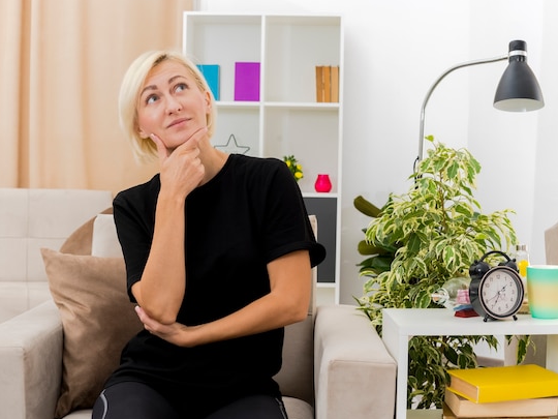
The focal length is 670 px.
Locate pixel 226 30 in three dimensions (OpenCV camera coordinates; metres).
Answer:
(-0.29, -1.00, 3.71)

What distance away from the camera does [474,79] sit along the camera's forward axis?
11.8ft

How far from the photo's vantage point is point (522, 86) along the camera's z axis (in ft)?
7.04

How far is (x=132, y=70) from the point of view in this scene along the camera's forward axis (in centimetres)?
152

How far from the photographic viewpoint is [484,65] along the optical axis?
138 inches

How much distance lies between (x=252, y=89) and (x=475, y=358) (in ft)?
6.55

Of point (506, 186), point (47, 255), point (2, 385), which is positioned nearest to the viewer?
point (2, 385)

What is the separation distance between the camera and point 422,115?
9.39 ft

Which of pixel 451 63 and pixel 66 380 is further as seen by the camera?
pixel 451 63

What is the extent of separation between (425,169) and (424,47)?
2.01 m

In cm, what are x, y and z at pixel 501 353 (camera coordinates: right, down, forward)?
(112, 72, 334)

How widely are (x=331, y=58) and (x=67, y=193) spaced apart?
1600 millimetres

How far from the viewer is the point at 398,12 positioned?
3.68 meters

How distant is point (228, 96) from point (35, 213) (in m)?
1.20

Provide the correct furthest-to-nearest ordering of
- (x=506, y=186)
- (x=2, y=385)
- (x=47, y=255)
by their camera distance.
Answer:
(x=506, y=186), (x=47, y=255), (x=2, y=385)

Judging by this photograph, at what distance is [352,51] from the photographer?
370 cm

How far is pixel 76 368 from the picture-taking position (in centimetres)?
158

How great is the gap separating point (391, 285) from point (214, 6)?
232 cm

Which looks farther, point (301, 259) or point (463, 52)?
point (463, 52)

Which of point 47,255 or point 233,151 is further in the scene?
point 233,151

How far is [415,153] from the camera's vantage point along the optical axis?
3.68m

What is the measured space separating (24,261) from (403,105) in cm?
218

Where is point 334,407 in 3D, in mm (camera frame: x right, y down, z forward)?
(111, 397, 1337)
